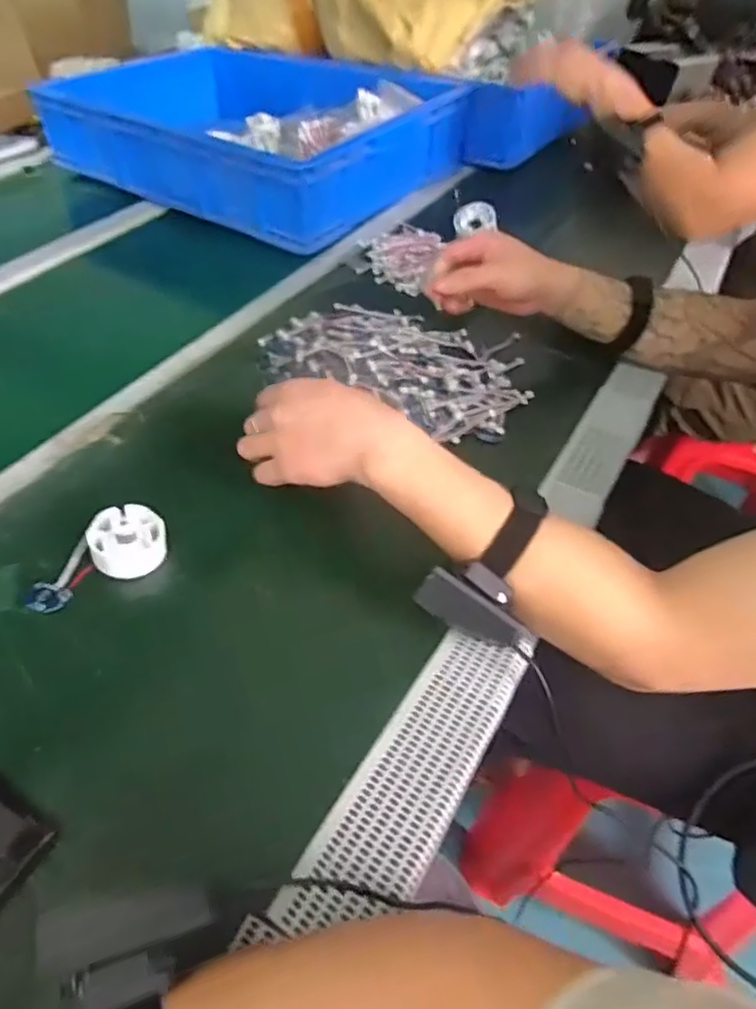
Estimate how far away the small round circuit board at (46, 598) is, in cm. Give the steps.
Edge pixels: (25, 597), (72, 597)
Actual span: about 3.4 cm
Span in the image = 72 - 25 = 47 px
Focal length: about 620 px
Depth = focal length * actual span / span in the image = 620 * 3.4 / 47 = 44.9 cm
